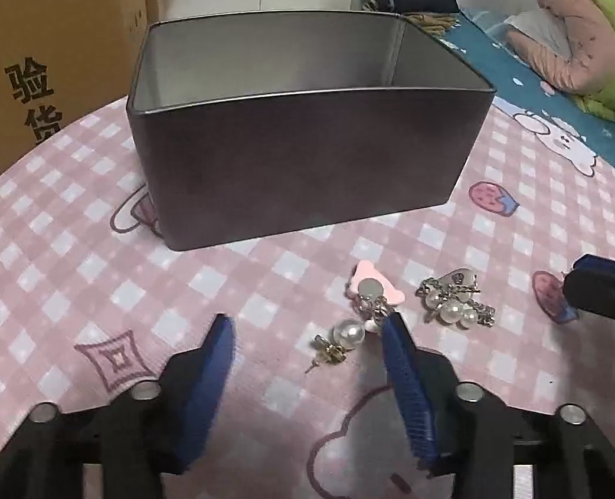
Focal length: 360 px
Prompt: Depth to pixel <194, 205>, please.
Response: Roughly 133 mm.

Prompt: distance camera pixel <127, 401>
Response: Roughly 71 mm.

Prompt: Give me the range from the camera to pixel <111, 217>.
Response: Roughly 158 mm.

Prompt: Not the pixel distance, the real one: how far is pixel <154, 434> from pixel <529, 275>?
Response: Roughly 172 mm.

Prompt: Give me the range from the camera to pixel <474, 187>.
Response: Roughly 192 mm.

